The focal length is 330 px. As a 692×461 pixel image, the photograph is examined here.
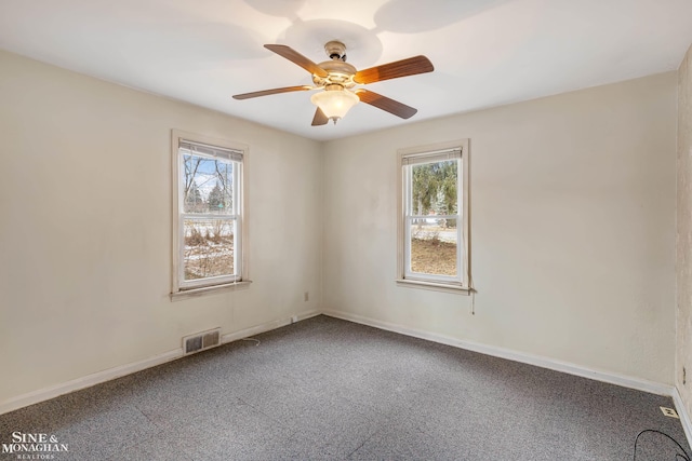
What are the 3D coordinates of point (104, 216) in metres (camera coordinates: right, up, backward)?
(-1.98, 0.12, -2.72)

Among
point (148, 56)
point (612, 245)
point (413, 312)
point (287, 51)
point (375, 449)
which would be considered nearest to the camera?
point (287, 51)

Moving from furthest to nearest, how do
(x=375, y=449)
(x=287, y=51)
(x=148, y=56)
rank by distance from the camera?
(x=148, y=56) → (x=375, y=449) → (x=287, y=51)

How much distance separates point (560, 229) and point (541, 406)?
1.49 metres

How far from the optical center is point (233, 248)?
12.3ft

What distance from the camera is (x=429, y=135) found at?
3734 millimetres

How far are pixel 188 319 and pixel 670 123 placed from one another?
4.45 m

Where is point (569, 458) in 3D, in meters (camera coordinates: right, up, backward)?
(1.26, -1.29, -1.87)

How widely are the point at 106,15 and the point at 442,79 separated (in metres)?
2.27

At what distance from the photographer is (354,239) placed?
174 inches

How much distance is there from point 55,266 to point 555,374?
4139mm

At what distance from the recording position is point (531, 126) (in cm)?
309

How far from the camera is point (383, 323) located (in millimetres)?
4141

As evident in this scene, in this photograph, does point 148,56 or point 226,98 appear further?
point 226,98

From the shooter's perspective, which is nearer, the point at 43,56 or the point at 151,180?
the point at 43,56

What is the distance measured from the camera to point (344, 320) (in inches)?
176

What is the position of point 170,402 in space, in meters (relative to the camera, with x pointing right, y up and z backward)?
(-1.28, -1.25, -2.42)

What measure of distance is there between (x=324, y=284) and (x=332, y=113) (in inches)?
121

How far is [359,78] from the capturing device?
1.97m

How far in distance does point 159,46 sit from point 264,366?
8.65 feet

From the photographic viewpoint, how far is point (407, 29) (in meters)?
1.99

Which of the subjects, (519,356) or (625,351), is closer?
(625,351)

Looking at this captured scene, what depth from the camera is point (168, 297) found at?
315 centimetres
